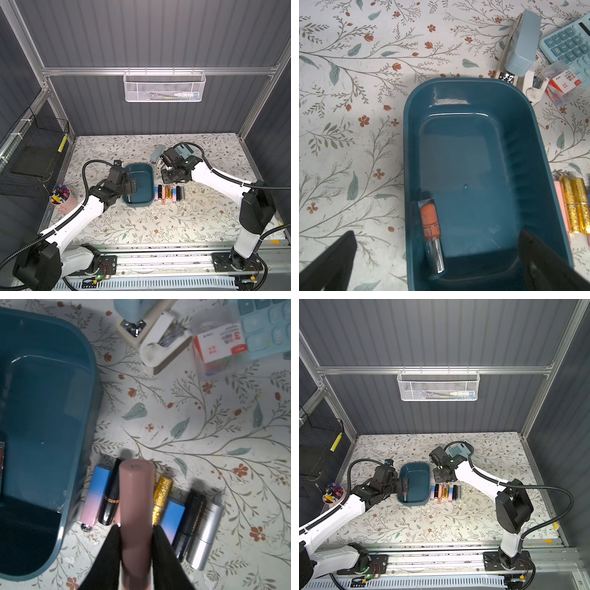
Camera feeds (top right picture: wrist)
Moving straight along its axis, the tool tip reaches the level of the blue calculator near (588, 42) after 31 centimeters.
In the camera picture, the jaws need to travel toward the blue calculator near (588, 42) by going up.
With respect to the fingers, the blue calculator near (588, 42) is located on the right.
